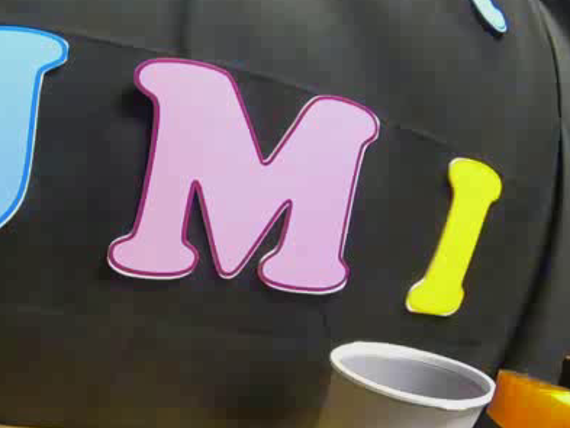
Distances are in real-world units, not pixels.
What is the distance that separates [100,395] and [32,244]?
277mm

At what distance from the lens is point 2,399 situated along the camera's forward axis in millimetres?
507

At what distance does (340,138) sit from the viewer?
0.65m

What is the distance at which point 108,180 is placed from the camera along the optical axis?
518 millimetres

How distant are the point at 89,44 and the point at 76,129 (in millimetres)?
121

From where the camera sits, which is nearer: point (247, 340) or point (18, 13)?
point (18, 13)

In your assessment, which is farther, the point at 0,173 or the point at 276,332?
the point at 276,332

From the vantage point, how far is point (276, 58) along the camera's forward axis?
0.59 m

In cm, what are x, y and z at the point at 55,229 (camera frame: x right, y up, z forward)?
(-26.8, -2.0, 49.7)

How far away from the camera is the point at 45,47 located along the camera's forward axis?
17.84 inches

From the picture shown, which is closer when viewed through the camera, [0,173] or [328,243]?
[0,173]

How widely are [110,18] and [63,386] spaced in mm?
560

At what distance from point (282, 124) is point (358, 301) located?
325 mm

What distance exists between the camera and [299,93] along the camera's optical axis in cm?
61.2

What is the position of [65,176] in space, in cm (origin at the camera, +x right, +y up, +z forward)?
(-25.0, 5.3, 49.3)

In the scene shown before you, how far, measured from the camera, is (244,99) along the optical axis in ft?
1.89

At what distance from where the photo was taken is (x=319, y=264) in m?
0.67

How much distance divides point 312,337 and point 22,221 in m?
0.47

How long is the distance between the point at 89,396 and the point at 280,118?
509 millimetres

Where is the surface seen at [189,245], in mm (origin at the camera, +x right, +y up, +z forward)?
(-120, -45, 573)

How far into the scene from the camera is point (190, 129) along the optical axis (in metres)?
0.55
